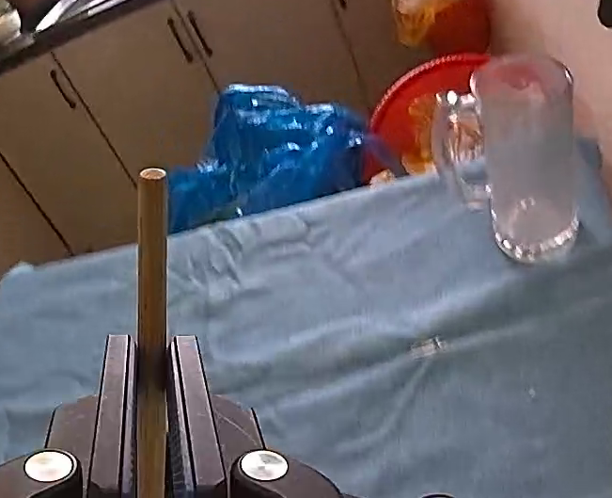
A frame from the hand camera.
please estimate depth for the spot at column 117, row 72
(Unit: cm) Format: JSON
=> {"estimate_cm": 142.7}
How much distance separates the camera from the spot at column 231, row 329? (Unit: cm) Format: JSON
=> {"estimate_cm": 52.1}
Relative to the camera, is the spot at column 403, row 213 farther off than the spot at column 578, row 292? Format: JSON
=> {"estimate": true}
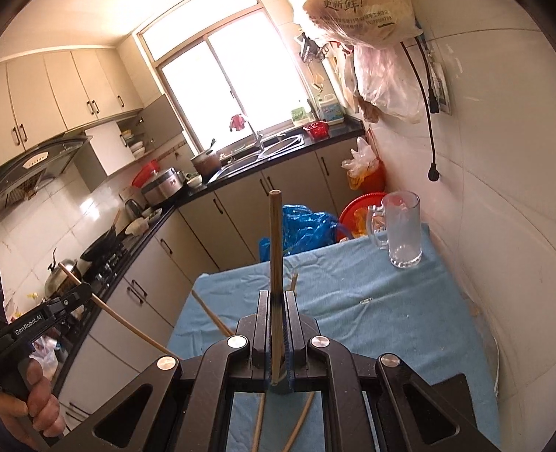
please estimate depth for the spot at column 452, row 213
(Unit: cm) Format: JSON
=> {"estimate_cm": 50.3}
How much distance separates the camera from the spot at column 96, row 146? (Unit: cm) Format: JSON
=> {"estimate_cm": 117.4}
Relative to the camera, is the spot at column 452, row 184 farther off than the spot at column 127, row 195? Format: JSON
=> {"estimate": false}
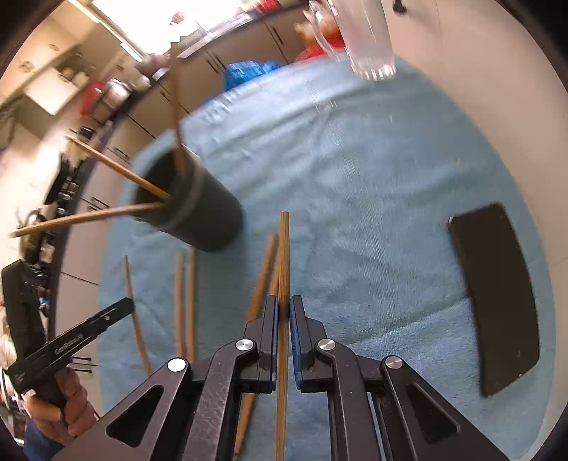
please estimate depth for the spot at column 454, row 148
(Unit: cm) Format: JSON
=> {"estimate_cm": 16.6}
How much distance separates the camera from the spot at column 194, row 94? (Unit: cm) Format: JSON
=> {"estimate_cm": 107.4}
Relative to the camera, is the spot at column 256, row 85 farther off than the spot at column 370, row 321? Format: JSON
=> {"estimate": true}
